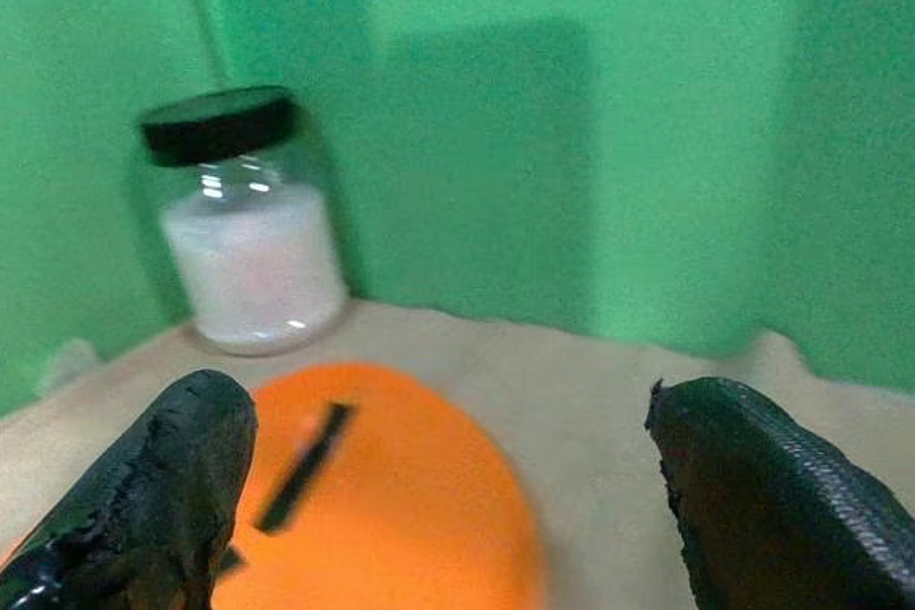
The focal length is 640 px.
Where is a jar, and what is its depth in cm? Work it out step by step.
Position in the image: (246, 230)
Edge pixels: (167, 239), (326, 205)
Size in pixels = √((326 - 167)² + (239 - 205)²) = 163 px
Actual size ≈ 10.8 cm
Depth = focal length · actual size / size in pixels = 640 · 10.8 / 163 = 42.4 cm
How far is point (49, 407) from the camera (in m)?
0.427
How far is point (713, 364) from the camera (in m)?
0.366
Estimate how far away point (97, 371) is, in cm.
45.4
